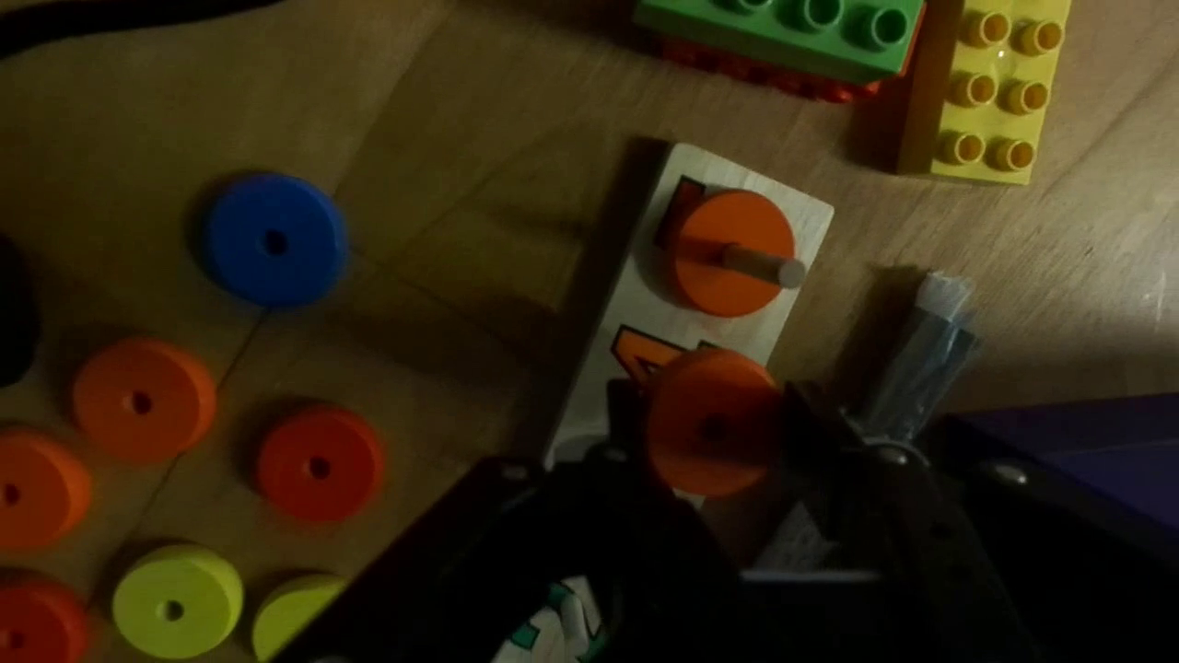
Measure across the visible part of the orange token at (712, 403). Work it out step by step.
Physical span ≈ 3.6 cm
Opposite edges: (702, 495), (719, 349)
Apparent span = sqrt((719 - 702)^2 + (495 - 349)^2) = 147 px
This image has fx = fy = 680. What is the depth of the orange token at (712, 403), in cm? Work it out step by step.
Depth = focal length * physical span / apparent span = 680 * 3.6 / 147 = 16.7 cm
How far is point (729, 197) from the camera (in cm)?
19.4
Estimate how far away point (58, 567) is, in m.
0.218
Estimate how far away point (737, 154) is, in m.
0.211
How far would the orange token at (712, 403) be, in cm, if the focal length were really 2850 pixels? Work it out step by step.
Depth = focal length * physical span / apparent span = 2850 * 3.6 / 147 = 69.8 cm
